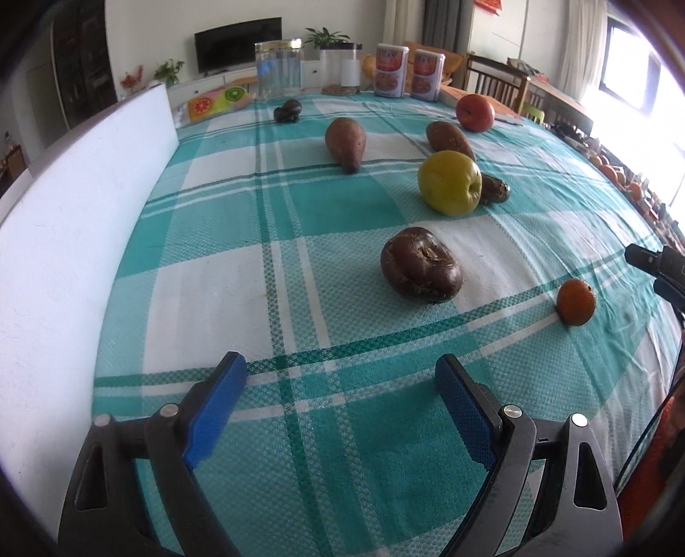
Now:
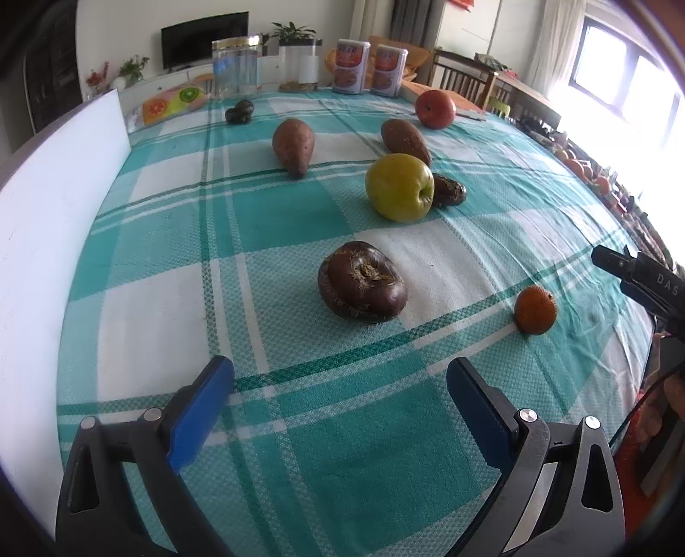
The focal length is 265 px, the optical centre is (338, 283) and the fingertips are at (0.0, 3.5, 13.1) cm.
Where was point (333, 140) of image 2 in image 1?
[381, 140]
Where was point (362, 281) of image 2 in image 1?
[424, 260]
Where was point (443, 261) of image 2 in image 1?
[491, 252]
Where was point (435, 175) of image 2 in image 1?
[481, 173]
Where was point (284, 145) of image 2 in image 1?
[337, 141]
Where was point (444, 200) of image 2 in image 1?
[489, 197]
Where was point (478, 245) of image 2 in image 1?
[522, 240]
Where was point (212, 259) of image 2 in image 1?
[273, 241]
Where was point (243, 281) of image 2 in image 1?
[304, 262]
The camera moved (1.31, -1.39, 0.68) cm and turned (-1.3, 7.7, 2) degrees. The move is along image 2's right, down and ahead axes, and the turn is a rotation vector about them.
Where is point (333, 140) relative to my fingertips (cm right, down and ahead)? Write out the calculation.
In image 1: (381, 140)
Lens distortion: too large to triangulate
Estimated depth ≈ 26.9 cm
Right of the camera ≈ -0.6 cm
Down from the camera ≈ -16.2 cm
Offset = (right, down, depth) − fingertips = (-0.6, -16.2, 26.9) − (0.0, 3.5, 13.1) = (-0.6, -19.7, 13.8) cm
Between the fingers? no
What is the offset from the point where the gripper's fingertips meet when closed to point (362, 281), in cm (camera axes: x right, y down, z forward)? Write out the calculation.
In image 1: (424, 260)
Lens distortion: small
Without the rotation = (424, 260) rotated by (1.3, -7.7, -2) degrees = (385, 252)
Shift in y = 252 − 281 = -29 px
Pixels from centre = 252 − 283 = -31 px
Depth = (focal length × move down − pixels from centre × move ahead) ÷ shift = (265 × (-1.39) − (-31) × 0.68) ÷ (-29) = (-368.35 − (-21.08)) ÷ (-29) = -347.27 ÷ (-29) = 12.0 cm
Right of the camera = (x − centre x) × depth ÷ focal length = (362 − 338) × 12.0 ÷ 265 = 1.1 cm
Down from the camera = (y − centre y) × depth ÷ focal length = (281 − 283) × 12.0 ÷ 265 = -0.1 cm
Offset = (right, down, depth) − fingertips = (1.1, -0.1, 12.0) − (0.0, 3.5, 13.1) = (1.1, -3.6, -1.1) cm
Between the fingers? no
